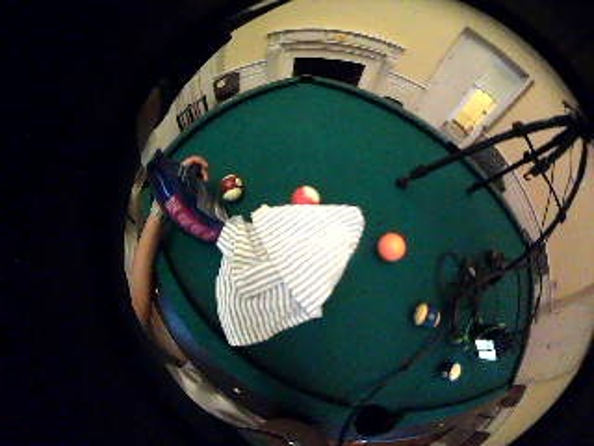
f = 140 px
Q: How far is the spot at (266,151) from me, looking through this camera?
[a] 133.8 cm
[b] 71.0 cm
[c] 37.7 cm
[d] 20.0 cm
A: [c]
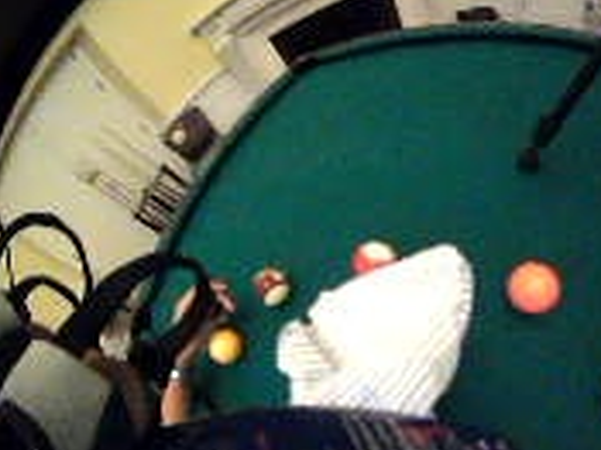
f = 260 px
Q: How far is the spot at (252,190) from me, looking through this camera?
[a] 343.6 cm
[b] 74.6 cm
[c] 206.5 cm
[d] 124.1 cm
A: [b]
